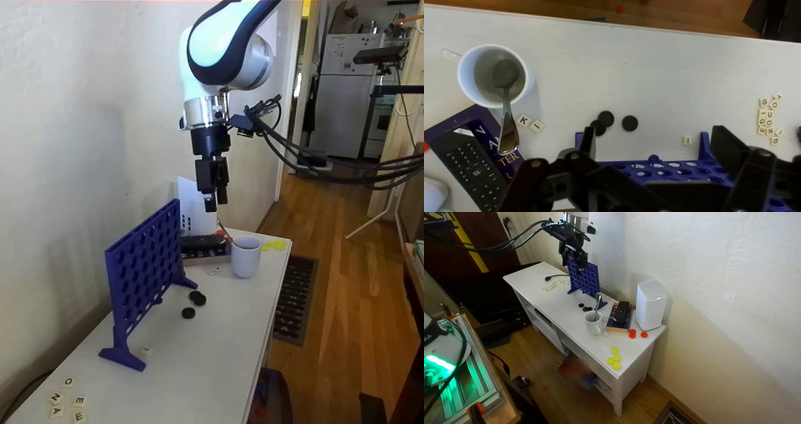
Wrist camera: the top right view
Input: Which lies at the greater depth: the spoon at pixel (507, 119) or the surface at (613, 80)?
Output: surface at (613, 80)
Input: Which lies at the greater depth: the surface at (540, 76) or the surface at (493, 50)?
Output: surface at (540, 76)
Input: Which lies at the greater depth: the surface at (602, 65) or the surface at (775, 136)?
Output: surface at (775, 136)
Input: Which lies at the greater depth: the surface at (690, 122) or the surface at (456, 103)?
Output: surface at (690, 122)
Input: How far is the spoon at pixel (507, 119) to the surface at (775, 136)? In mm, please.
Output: 547
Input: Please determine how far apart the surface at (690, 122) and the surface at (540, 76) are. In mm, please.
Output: 305
